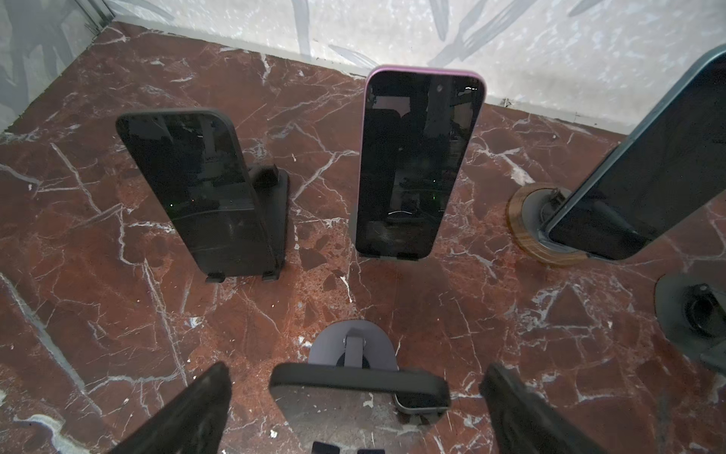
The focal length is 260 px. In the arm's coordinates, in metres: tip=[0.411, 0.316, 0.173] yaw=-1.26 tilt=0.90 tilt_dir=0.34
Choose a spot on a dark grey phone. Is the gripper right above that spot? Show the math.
Dark grey phone: pixel (359, 387)
Spot straight below the gripper: (350, 375)
Offset right in the picture ≈ 0.004 m
Offset up in the picture ≈ -0.003 m
Picture right, in the arm's axes = (cos(yaw), sin(yaw)) = (cos(-1.26), sin(-1.26)) = (0.306, -0.952)
Picture up, in the arm's axes = (-sin(yaw), cos(yaw)) = (0.952, 0.306)
Move = offset right × picture right + offset up × picture up = 0.004 × (0.306, -0.952) + (-0.003) × (0.952, 0.306) = (-0.002, -0.005) m
Goal = tip + move = (0.411, 0.316) + (-0.002, -0.005) = (0.409, 0.311) m
Length of the move = √((-0.002)² + (-0.005)²) = 0.005 m
Lined up (within 0.02 m)? 0.005 < 0.02, so yes
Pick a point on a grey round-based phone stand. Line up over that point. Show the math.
Grey round-based phone stand: pixel (351, 345)
Spot straight below the gripper: (350, 375)
Offset right in the picture ≈ -0.005 m
Offset up in the picture ≈ 0.014 m
Picture right, in the arm's axes = (cos(yaw), sin(yaw)) = (cos(-1.26), sin(-1.26)) = (0.306, -0.952)
Picture up, in the arm's axes = (-sin(yaw), cos(yaw)) = (0.952, 0.306)
Move = offset right × picture right + offset up × picture up = -0.005 × (0.306, -0.952) + 0.014 × (0.952, 0.306) = (0.012, 0.009) m
Goal = tip + move = (0.411, 0.316) + (0.012, 0.009) = (0.423, 0.325) m
Length of the move = √(0.012² + 0.009²) = 0.015 m
Lined up to begin with (within 0.02 m)? 0.015 < 0.02, so yes
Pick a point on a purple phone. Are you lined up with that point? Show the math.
Purple phone: pixel (416, 157)
Spot straight below the gripper: (350, 375)
Offset right in the picture ≈ 0.045 m
Offset up in the picture ≈ 0.121 m
Picture right, in the arm's axes = (cos(yaw), sin(yaw)) = (cos(-1.26), sin(-1.26)) = (0.306, -0.952)
Picture up, in the arm's axes = (-sin(yaw), cos(yaw)) = (0.952, 0.306)
Move = offset right × picture right + offset up × picture up = 0.045 × (0.306, -0.952) + 0.121 × (0.952, 0.306) = (0.129, -0.006) m
Goal = tip + move = (0.411, 0.316) + (0.129, -0.006) = (0.540, 0.310) m
Length of the move = √(0.129² + (-0.006)²) = 0.129 m
Lined up (within 0.02 m)? 0.129 ≥ 0.02, so no
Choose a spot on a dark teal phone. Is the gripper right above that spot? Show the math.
Dark teal phone: pixel (647, 165)
Spot straight below the gripper: (350, 375)
Offset right in the picture ≈ 0.203 m
Offset up in the picture ≈ 0.115 m
Picture right, in the arm's axes = (cos(yaw), sin(yaw)) = (cos(-1.26), sin(-1.26)) = (0.306, -0.952)
Picture up, in the arm's axes = (-sin(yaw), cos(yaw)) = (0.952, 0.306)
Move = offset right × picture right + offset up × picture up = 0.203 × (0.306, -0.952) + 0.115 × (0.952, 0.306) = (0.172, -0.158) m
Goal = tip + move = (0.411, 0.316) + (0.172, -0.158) = (0.583, 0.158) m
Length of the move = √(0.172² + (-0.158)²) = 0.234 m
Lined up (within 0.02 m)? 0.234 ≥ 0.02, so no
